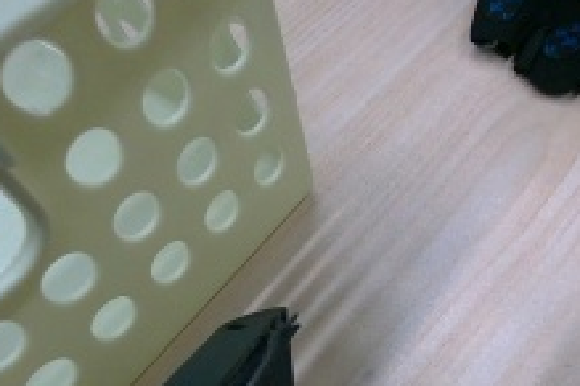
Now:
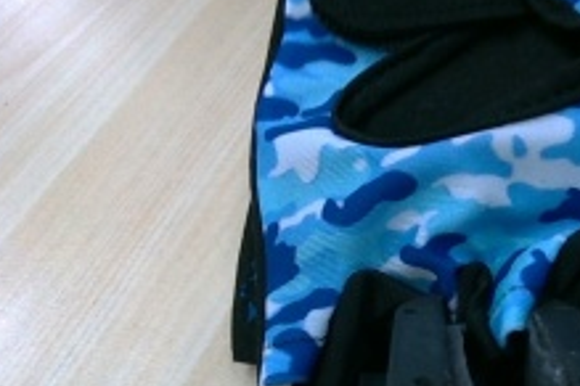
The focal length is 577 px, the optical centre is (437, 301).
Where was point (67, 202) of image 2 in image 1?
out of view
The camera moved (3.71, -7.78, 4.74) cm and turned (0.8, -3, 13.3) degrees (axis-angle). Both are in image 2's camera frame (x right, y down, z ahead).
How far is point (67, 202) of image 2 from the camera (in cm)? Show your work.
Match in image 1: out of view, so can't triangulate
Depth by eye ≈ 16.5 cm
